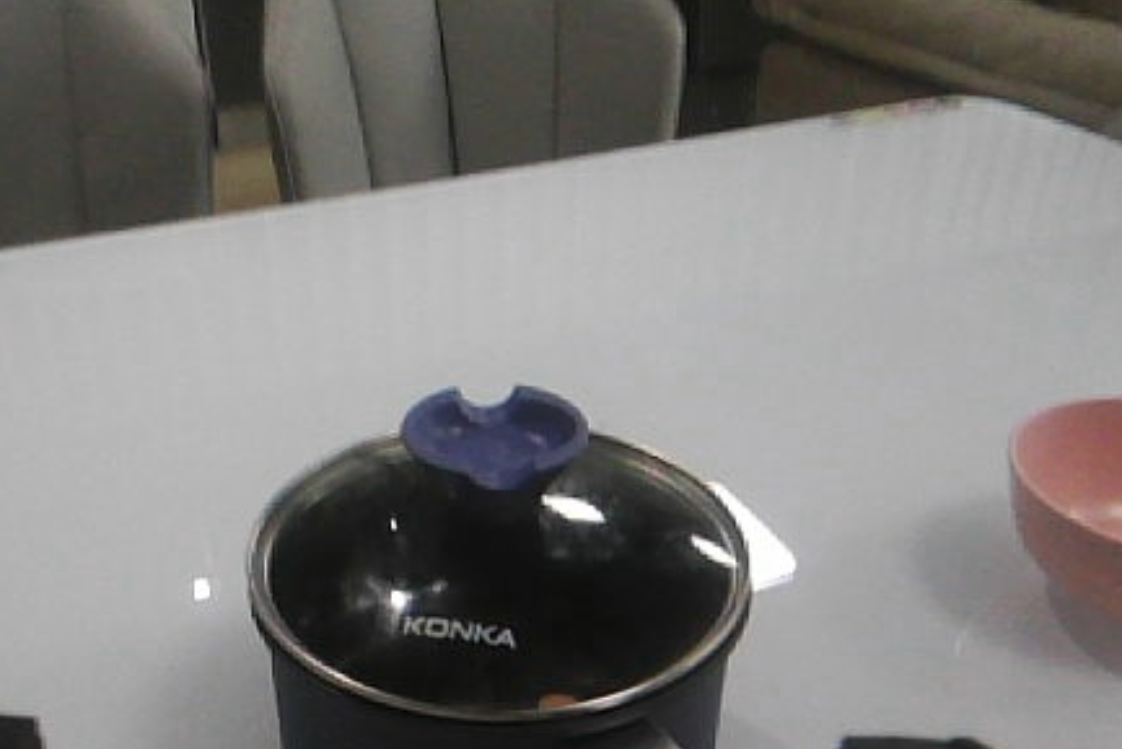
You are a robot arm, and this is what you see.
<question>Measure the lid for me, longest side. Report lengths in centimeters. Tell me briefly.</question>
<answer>Roughly 16.7 centimetres at its longest.</answer>
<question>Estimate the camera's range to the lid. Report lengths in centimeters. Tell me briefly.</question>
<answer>Its depth is about 40.4 centimetres.</answer>
